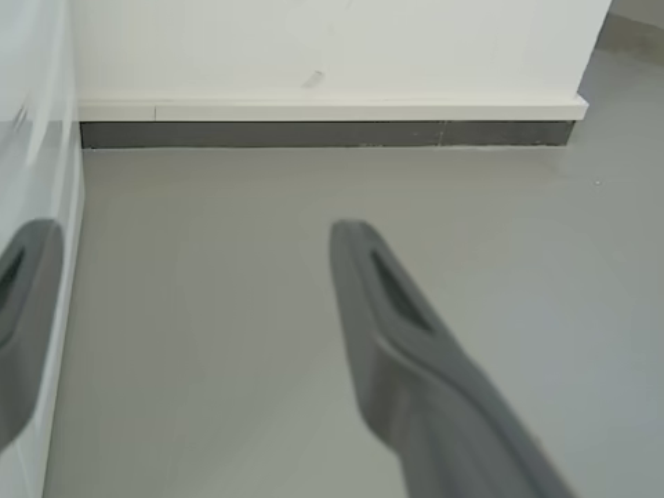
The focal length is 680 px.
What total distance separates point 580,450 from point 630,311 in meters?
0.217

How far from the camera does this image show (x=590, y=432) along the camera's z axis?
2.277 feet

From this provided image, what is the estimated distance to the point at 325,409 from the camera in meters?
0.663

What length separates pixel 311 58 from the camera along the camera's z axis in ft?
2.937

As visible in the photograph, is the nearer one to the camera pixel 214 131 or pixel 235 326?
pixel 235 326

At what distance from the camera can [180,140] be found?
94.2 centimetres

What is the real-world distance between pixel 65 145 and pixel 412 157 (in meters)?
0.510

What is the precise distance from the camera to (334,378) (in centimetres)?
69.0

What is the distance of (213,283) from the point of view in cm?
76.0

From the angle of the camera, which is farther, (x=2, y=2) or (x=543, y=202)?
(x=543, y=202)

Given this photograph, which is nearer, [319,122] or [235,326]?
[235,326]

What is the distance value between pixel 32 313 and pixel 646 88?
1.320m

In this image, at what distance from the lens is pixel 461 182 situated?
97.5 cm

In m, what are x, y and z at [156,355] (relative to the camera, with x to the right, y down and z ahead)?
(-0.174, 0.107, 0.672)

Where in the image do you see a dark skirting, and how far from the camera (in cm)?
(326,127), 96.5 cm

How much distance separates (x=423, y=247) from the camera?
858 millimetres

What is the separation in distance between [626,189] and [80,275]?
0.731m

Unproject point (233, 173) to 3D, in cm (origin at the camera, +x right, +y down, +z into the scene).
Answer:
(-13.2, -10.4, 92.1)
